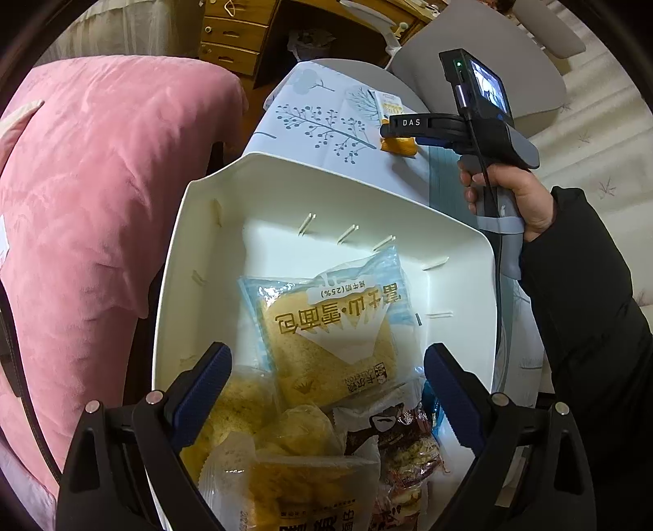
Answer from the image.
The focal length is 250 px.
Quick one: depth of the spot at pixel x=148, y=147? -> roughly 29.3 centimetres
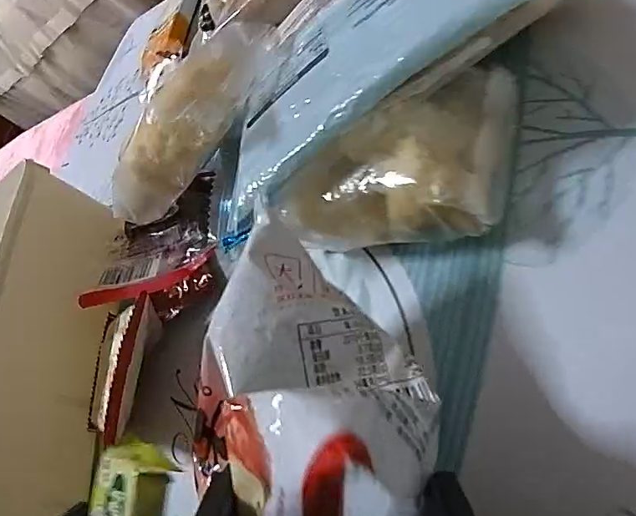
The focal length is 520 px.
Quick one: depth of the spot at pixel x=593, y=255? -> roughly 14.3 centimetres
